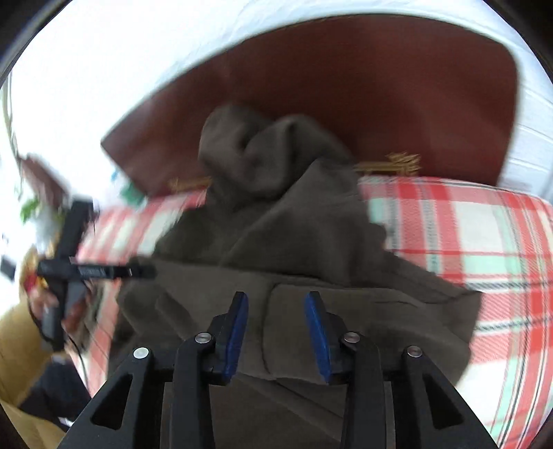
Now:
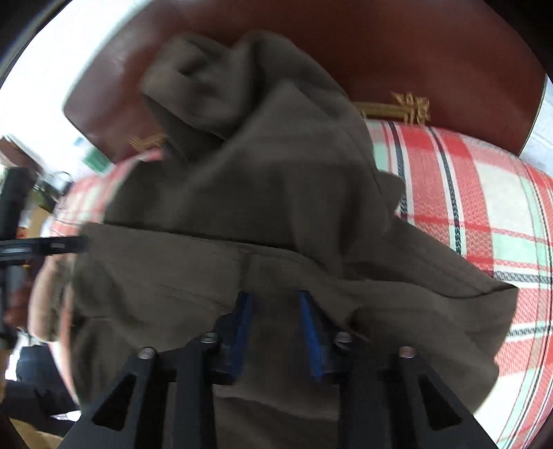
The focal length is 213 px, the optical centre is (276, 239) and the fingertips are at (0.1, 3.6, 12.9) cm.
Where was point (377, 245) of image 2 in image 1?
[373, 271]
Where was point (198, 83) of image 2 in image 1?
[250, 155]
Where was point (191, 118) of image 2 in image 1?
[246, 184]
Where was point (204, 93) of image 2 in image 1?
[254, 164]
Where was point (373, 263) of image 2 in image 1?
[371, 281]
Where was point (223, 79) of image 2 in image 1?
[269, 154]
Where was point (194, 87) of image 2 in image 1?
[247, 158]
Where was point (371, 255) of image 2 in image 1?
[369, 278]
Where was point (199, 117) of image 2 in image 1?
[252, 183]
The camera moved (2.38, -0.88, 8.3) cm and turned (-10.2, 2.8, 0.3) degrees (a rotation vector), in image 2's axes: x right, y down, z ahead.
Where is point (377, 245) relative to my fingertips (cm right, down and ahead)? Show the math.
In image 1: (373, 271)
Lens distortion: too large to triangulate
Depth ≈ 13.2 cm
Right of the camera ≈ 6.8 cm
Down from the camera ≈ 0.4 cm
From the fingertips = (right, down, depth) - fingertips = (6.8, 0.4, 13.2) - (0.1, 3.6, 12.9) = (6.7, -3.2, 0.3) cm
Between the fingers? no
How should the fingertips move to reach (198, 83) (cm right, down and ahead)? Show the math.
In image 1: (250, 155)
Lens distortion: too large to triangulate
Depth ≈ 11.8 cm
Right of the camera ≈ -5.8 cm
Down from the camera ≈ -11.5 cm
From the fingertips = (right, down, depth) - fingertips = (-5.8, -11.5, 11.8) - (0.1, 3.6, 12.9) = (-5.9, -15.1, -1.1) cm
Between the fingers? no
